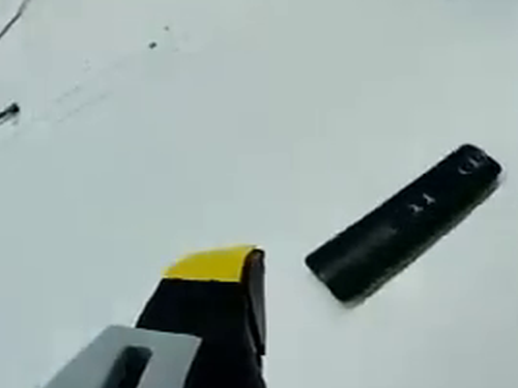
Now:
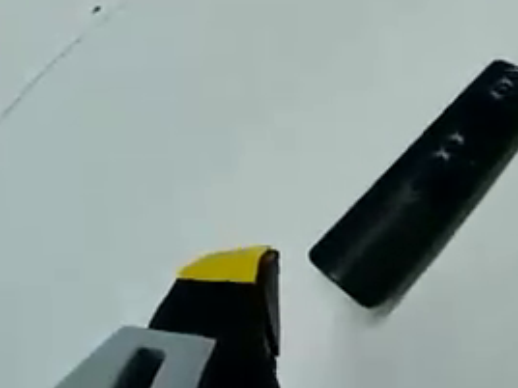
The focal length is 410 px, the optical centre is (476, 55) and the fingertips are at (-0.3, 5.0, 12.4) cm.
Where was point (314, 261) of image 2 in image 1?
[309, 263]
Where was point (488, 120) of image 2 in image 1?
[452, 188]
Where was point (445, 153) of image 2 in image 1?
[416, 207]
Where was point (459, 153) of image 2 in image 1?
[426, 208]
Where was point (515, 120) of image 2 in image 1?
[473, 190]
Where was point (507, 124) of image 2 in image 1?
[466, 192]
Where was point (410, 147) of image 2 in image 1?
[390, 199]
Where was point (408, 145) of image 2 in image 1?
[392, 198]
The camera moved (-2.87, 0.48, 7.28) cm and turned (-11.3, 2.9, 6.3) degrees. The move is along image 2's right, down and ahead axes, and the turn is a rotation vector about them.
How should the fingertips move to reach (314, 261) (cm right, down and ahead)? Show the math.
In image 1: (309, 263)
Lens distortion: too large to triangulate
Depth by eye ≈ 14.7 cm
Right of the camera ≈ -6.8 cm
Down from the camera ≈ 8.7 cm
From the fingertips = (right, down, depth) − fingertips = (-6.8, 8.7, 14.7) − (-0.3, 5.0, 12.4) = (-6.5, 3.7, 2.3) cm
Would closing now pinch that exact spot? no
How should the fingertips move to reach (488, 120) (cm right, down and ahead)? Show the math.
In image 1: (452, 188)
Lens distortion: small
With the camera's turn undone = (452, 188) rotated by (11.3, -2.9, -6.3) degrees = (442, 106)
Shift in x = 442 − 488 = -46 px
Pixels from centre = 442 − 476 = -34 px
Depth = (focal length × move right − pixels from centre × move ahead) / shift = (410 × (-2.87) − (-34) × 7.28) / (-46) = (-1176.7 − (-247.52)) / (-46) = -929.18 / (-46) = 20.2 cm
Right of the camera = (x − centre x) × depth / focal length = (488 − 476) × 20.2 / 410 = 0.6 cm
Down from the camera = (y − centre y) × depth / focal length = (120 − 55) × 20.2 / 410 = 3.2 cm
From the fingertips = (right, down, depth) − fingertips = (0.6, 3.2, 20.2) − (-0.3, 5.0, 12.4) = (0.9, -1.8, 7.8) cm
Would closing now pinch that exact spot? no
